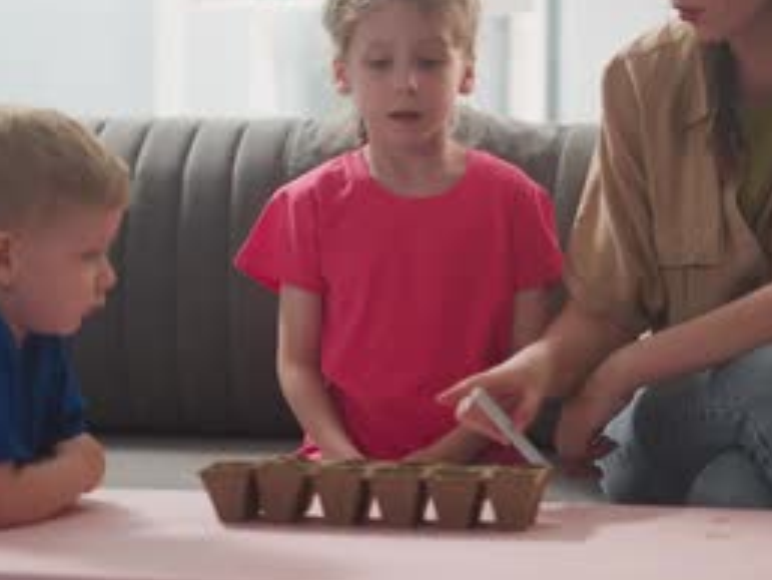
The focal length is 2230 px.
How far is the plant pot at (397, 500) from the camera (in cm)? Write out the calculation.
Edges: (399, 463), (399, 528)
Real size ≈ 4.8 cm
Apparent size = 528 - 463 = 65 px
Distance from the camera = focal length · real size / apparent size = 2230 · 4.8 / 65 = 164.7 cm
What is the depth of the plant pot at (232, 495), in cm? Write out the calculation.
Edges: (228, 457), (228, 524)
Real size ≈ 5.1 cm
Apparent size = 524 - 457 = 67 px
Distance from the camera = focal length · real size / apparent size = 2230 · 5.1 / 67 = 169.7 cm
